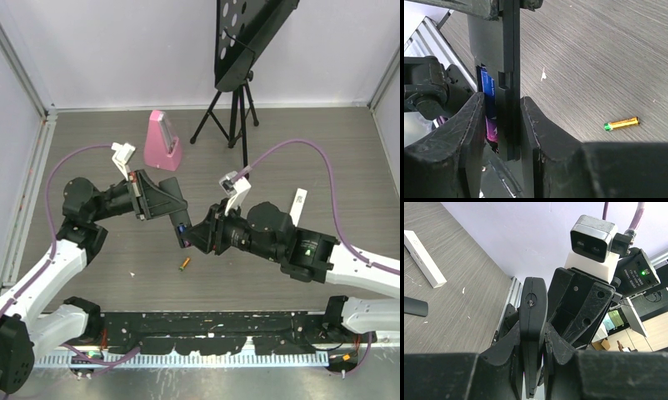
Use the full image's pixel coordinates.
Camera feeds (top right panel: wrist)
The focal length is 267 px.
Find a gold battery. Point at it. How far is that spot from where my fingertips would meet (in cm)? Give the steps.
Where the fingertips would meet: pixel (502, 101), depth: about 14.9 cm
Gold battery: pixel (622, 123), depth: about 33.7 cm
Forward = object depth - fingertip depth = 33.7 - 14.9 = 18.8 cm
Right of the fingertips: about 14.8 cm
Down from the fingertips: about 5.0 cm
Distance = sqrt(forward^2 + right^2 + down^2) = sqrt(18.8^2 + 14.8^2 + 5.0^2) = 24.4 cm
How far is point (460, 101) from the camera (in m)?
0.469
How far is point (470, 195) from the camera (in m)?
0.087
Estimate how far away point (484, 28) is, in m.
0.123
